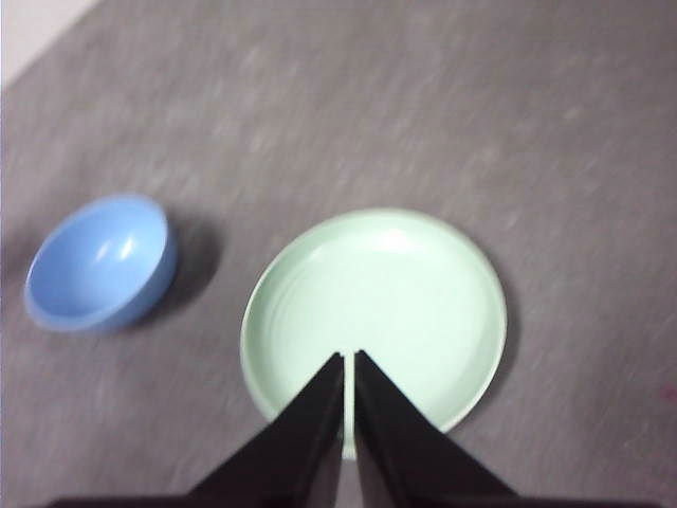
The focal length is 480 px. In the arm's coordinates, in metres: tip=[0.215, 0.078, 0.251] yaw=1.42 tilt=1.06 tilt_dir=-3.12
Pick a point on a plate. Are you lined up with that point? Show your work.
Plate: at (377, 311)
Where the gripper would land if lowered straight down: below the picture
Offset right in the picture ≈ -0.040 m
Offset up in the picture ≈ 0.149 m
Picture right, in the arm's axes = (cos(yaw), sin(yaw)) = (cos(1.42), sin(1.42)) = (0.150, 0.989)
Picture up, in the arm's axes = (-sin(yaw), cos(yaw)) = (-0.989, 0.150)
Move = offset right * picture right + offset up * picture up = -0.040 * (0.150, 0.989) + 0.149 * (-0.989, 0.150) = (-0.153, -0.017) m
Target = tip + move = (0.215, 0.078) + (-0.153, -0.017) = (0.062, 0.061) m
Distance to move = sqrt((-0.153)^2 + (-0.017)^2) = 0.154 m
Lined up (within 0.02 m)? 0.154 >= 0.02, so no
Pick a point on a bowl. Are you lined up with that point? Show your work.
Bowl: at (98, 261)
Where the gripper would land if lowered straight down: below the picture
Offset right in the picture ≈ -0.319 m
Offset up in the picture ≈ 0.234 m
Picture right, in the arm's axes = (cos(yaw), sin(yaw)) = (cos(1.42), sin(1.42)) = (0.150, 0.989)
Picture up, in the arm's axes = (-sin(yaw), cos(yaw)) = (-0.989, 0.150)
Move = offset right * picture right + offset up * picture up = -0.319 * (0.150, 0.989) + 0.234 * (-0.989, 0.150) = (-0.279, -0.280) m
Target = tip + move = (0.215, 0.078) + (-0.279, -0.280) = (-0.064, -0.202) m
Distance to move = sqrt((-0.279)^2 + (-0.280)^2) = 0.395 m
Lined up (within 0.02 m)? 0.395 >= 0.02, so no
